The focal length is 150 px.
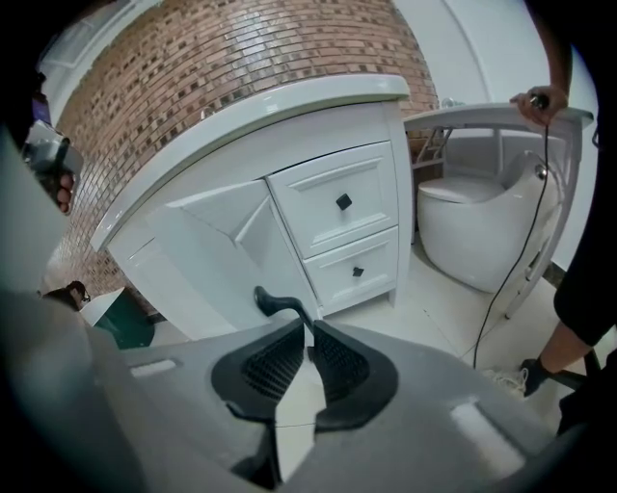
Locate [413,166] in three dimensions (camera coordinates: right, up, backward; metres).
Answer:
(0.600, 0.475, -0.678)

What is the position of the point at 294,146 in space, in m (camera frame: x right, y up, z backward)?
(-0.031, 0.204, -0.259)

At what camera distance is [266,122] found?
21.6cm

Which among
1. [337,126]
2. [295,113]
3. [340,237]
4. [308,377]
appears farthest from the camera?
[308,377]

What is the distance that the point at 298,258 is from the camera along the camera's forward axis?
0.398m

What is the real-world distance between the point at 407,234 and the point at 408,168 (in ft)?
0.656

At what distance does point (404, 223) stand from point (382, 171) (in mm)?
178

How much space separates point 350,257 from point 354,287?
131 millimetres

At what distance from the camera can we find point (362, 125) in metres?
0.251

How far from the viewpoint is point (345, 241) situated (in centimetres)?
38.8

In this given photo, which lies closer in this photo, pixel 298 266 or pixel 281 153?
pixel 281 153

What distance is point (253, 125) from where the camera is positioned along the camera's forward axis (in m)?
0.209

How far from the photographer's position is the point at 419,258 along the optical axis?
2.526ft

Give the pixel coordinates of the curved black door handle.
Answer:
(274,300)

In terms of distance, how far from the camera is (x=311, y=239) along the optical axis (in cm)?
37.2

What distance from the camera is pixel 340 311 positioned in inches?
26.67

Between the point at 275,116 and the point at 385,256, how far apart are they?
0.465 meters

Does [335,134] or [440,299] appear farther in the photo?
[440,299]
